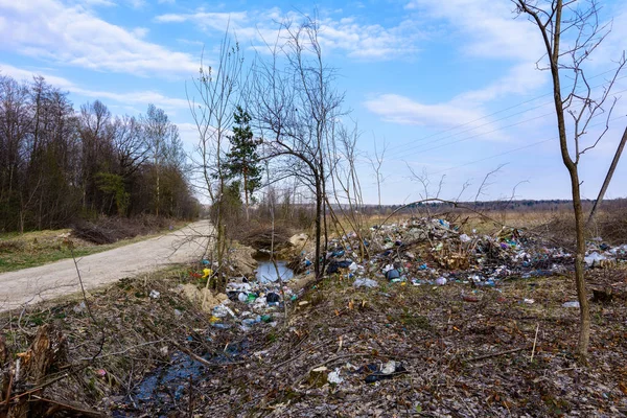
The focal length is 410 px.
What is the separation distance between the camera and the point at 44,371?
2.99m

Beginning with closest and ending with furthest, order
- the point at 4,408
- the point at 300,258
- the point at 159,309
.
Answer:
1. the point at 4,408
2. the point at 159,309
3. the point at 300,258

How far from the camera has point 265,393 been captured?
3.70 m

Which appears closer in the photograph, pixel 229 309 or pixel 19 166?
pixel 229 309

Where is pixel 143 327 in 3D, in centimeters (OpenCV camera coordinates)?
(-239, 167, 577)

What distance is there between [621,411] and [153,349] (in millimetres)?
5027

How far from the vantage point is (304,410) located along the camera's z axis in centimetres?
320

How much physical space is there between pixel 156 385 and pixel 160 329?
129cm

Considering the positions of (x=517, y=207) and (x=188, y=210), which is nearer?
(x=517, y=207)

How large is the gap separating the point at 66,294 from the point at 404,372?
5728 mm

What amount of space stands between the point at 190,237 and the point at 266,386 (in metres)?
5.08

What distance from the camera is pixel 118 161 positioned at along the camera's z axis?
1230 inches

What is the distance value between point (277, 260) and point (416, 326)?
11536 millimetres

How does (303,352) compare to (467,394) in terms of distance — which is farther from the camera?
(303,352)

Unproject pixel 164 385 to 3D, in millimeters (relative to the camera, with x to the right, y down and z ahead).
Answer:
(-1717, 2031, 4719)

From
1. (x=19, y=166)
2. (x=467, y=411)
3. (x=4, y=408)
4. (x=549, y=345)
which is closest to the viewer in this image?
(x=4, y=408)

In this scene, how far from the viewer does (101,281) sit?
7.96 m

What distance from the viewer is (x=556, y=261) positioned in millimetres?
8828

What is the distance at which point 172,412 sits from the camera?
397cm

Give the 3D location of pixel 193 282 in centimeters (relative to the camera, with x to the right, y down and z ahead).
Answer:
(-260, 160, 889)

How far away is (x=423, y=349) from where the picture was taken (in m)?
4.08

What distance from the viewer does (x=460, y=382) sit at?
334 centimetres

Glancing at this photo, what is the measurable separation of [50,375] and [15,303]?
390 cm
